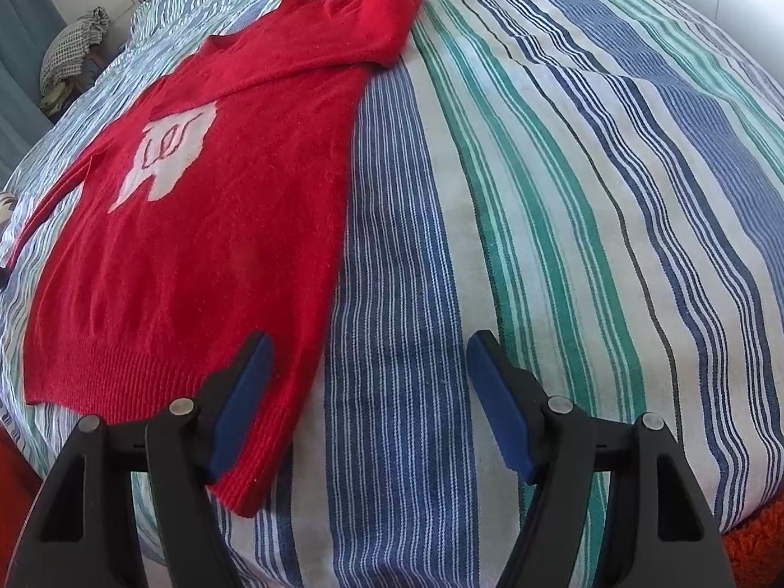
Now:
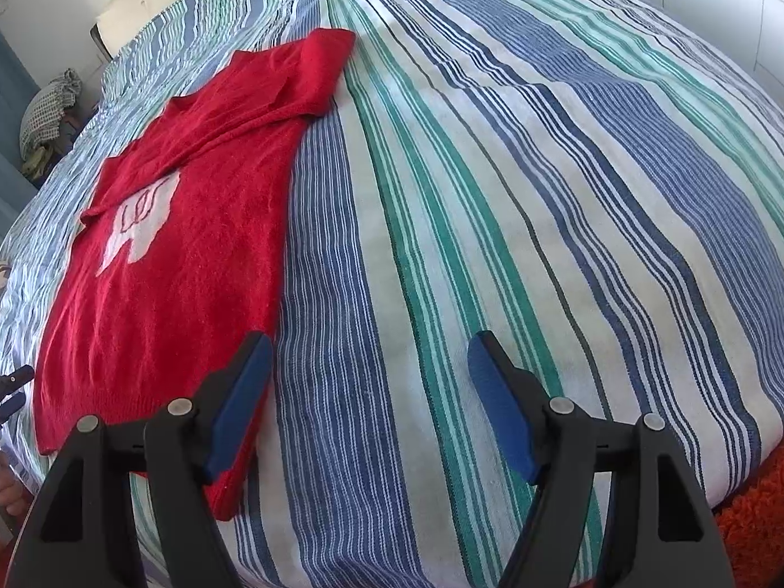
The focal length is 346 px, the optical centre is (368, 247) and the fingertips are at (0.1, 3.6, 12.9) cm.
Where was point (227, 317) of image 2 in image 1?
[269, 274]
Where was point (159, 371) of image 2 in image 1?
[176, 328]
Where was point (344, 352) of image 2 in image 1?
[420, 332]
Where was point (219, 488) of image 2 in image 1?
[242, 482]
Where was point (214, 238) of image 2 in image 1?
[257, 180]
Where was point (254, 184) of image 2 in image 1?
[310, 126]
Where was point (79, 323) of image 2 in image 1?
[84, 263]
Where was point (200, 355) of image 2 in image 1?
[230, 315]
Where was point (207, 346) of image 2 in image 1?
[241, 305]
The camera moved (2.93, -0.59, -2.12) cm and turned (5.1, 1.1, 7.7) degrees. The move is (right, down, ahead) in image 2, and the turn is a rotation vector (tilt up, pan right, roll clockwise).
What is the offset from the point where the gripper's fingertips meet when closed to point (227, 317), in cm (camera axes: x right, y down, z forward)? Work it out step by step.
Same point in image 1: (269, 274)
Lens distortion: too large to triangulate
Estimated depth ≈ 16.2 cm
Right of the camera ≈ -7.1 cm
Down from the camera ≈ 3.5 cm
From the fingertips = (right, down, depth) - fingertips = (-7.1, 3.5, 16.2) - (0.1, 3.6, 12.9) = (-7.2, -0.1, 3.3) cm
Would closing now pinch that exact spot? no
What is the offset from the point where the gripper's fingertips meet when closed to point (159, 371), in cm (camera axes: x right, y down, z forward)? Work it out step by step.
Same point in image 1: (176, 328)
Lens distortion: too large to triangulate
Estimated depth ≈ 15.6 cm
Right of the camera ≈ -11.5 cm
Down from the camera ≈ 6.8 cm
From the fingertips = (right, down, depth) - fingertips = (-11.5, 6.8, 15.6) - (0.1, 3.6, 12.9) = (-11.6, 3.2, 2.7) cm
Would closing now pinch that exact spot? no
